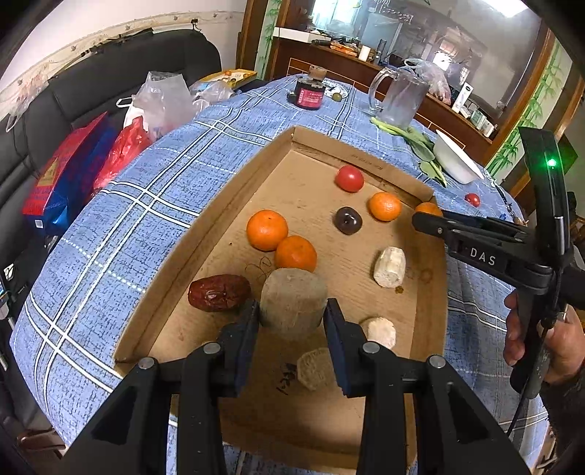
In the camera's image, would moving the tomato at pixel (348, 178) straight to the right head it toward the red date?
no
Approaching the tomato at pixel (348, 178) to sweep it over to the red date: come at it from the right or left, in camera terms?
right
Judging sizes from this photo as if everything were the same distance away, would you underestimate or overestimate the size of the tomato at pixel (348, 178) relative to the red date?
underestimate
If the camera faces along -z, as in OpenGL, which would have the smaller z coordinate, the tomato at pixel (348, 178) or the red date?
the tomato
